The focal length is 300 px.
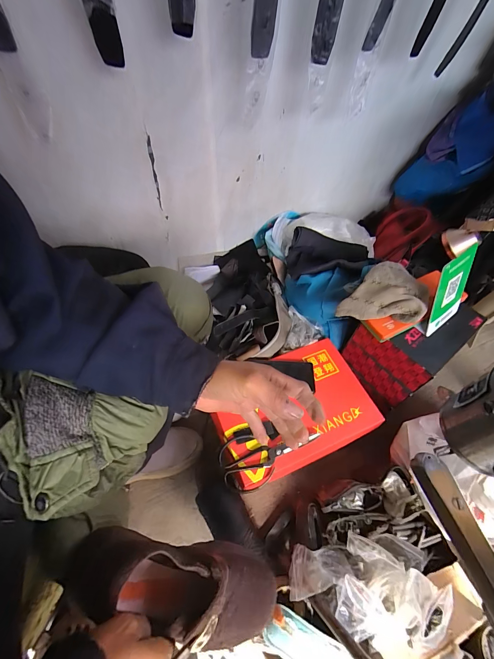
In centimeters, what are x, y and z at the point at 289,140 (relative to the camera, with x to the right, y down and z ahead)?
(8.9, -39.8, 63.1)

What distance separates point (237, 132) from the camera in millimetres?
578

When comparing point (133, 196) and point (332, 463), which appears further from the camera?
point (332, 463)

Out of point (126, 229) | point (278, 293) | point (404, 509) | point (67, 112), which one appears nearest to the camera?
point (67, 112)

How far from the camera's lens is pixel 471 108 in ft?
2.162

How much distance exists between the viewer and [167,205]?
63.9 cm

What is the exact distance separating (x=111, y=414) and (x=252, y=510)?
0.419 metres

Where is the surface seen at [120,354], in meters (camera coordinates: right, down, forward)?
(-0.127, 0.025, 0.300)

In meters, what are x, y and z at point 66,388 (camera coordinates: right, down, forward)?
(-0.192, 0.062, 0.319)

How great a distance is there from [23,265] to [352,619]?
0.621 meters

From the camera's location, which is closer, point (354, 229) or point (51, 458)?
point (51, 458)

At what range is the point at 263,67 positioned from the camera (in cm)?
51.6

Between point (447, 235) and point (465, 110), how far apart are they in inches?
12.00

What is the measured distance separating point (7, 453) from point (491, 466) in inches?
15.06

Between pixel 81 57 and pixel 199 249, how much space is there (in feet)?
1.341

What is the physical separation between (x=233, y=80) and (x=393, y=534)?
0.781 meters

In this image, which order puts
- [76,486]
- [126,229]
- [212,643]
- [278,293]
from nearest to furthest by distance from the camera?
1. [76,486]
2. [212,643]
3. [126,229]
4. [278,293]

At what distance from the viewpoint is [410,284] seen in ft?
1.862

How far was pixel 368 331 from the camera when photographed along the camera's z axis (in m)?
0.611

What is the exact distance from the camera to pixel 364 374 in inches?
26.72

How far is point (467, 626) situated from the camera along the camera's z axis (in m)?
0.470

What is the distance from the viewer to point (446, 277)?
0.517 metres
